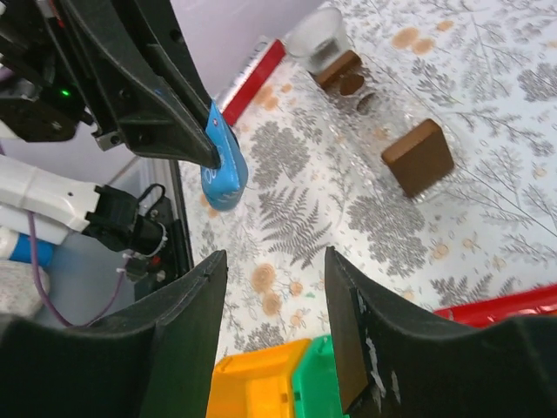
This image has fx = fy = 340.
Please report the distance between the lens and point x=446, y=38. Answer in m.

~0.464 m

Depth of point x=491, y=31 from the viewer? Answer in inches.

~16.9 in

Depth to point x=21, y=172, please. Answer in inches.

~18.1 in

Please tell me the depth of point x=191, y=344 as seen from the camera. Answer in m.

~0.088 m

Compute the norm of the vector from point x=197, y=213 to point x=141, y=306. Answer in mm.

~536 mm

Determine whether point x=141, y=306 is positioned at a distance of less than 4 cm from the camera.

nope

